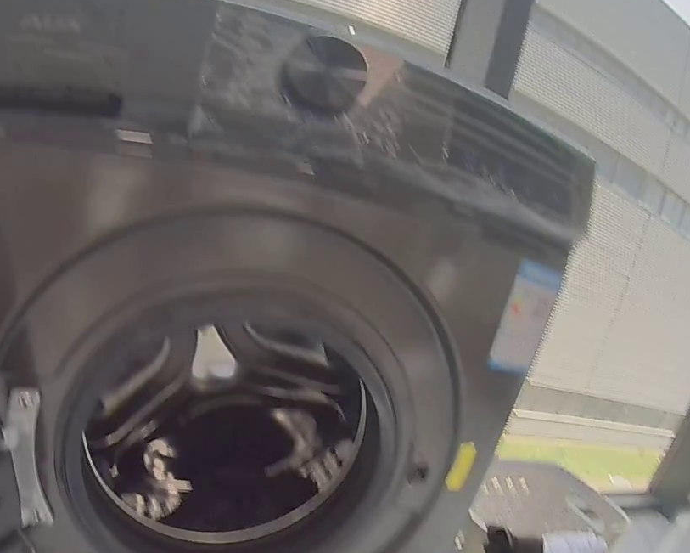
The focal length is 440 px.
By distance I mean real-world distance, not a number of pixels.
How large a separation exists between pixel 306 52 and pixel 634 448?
1.635 m

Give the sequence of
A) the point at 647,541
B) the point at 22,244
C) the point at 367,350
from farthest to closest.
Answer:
1. the point at 647,541
2. the point at 367,350
3. the point at 22,244

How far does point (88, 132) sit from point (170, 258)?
10.2 centimetres

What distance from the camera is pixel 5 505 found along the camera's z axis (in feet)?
0.815

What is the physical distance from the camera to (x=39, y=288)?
281mm

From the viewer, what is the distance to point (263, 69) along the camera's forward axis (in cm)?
30.4

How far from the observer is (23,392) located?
28.6cm

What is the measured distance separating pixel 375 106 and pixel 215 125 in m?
0.113

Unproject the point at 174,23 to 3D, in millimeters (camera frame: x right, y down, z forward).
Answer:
(-109, -175, 284)

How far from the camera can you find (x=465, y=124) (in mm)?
359

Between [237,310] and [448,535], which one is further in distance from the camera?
[448,535]

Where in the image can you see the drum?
(227, 443)

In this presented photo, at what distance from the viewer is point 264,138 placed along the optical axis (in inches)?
12.26

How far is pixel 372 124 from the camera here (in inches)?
13.11

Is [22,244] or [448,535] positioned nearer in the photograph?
[22,244]

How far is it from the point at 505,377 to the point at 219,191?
1.057 ft

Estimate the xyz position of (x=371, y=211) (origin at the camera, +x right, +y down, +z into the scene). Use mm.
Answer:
(20, -50, 351)

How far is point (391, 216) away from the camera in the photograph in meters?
0.357
